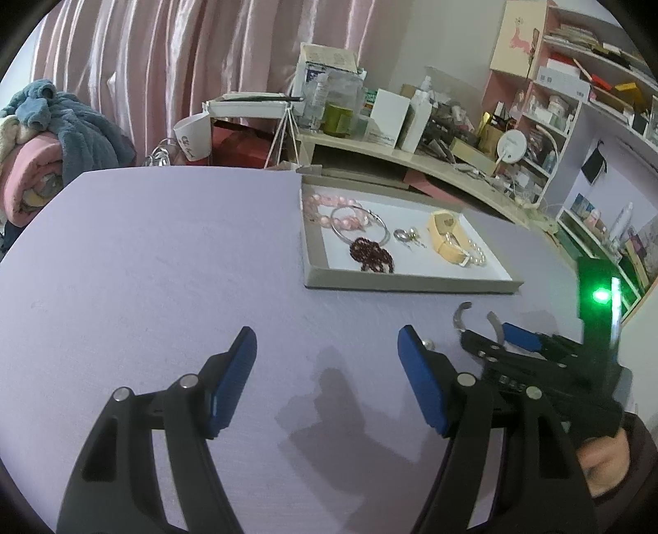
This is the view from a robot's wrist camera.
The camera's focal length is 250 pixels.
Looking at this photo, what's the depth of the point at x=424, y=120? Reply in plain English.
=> The point at x=424, y=120 sits 70.5 centimeters from the camera.
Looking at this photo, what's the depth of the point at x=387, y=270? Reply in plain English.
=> The point at x=387, y=270 sits 26.3 centimeters from the camera.
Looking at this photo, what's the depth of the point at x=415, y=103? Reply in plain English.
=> The point at x=415, y=103 sits 69.0 centimeters from the camera.
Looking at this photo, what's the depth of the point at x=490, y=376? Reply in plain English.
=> The point at x=490, y=376 sits 14.2 centimeters from the camera.
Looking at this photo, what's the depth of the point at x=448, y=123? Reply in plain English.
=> The point at x=448, y=123 sits 89.0 centimeters from the camera.
